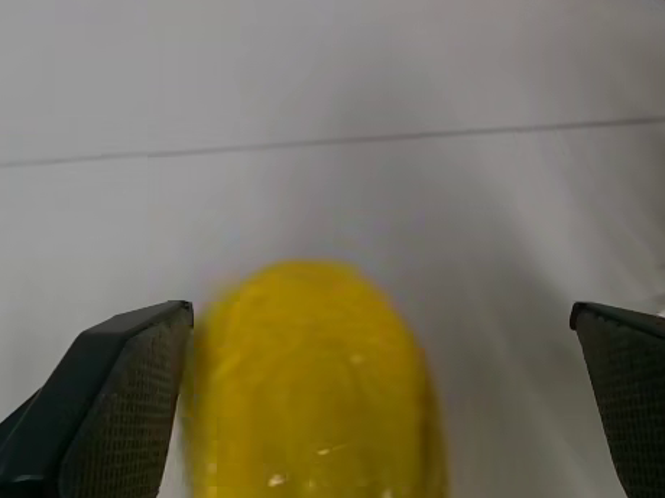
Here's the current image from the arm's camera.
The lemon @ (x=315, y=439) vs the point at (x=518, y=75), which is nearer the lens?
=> The lemon @ (x=315, y=439).
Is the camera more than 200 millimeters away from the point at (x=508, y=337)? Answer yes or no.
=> No.
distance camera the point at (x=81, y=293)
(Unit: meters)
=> 0.158 meters.
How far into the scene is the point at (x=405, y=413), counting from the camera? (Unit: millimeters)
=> 88 millimeters.
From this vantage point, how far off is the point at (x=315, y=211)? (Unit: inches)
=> 7.0 inches.
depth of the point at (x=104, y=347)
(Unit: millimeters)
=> 73 millimeters.
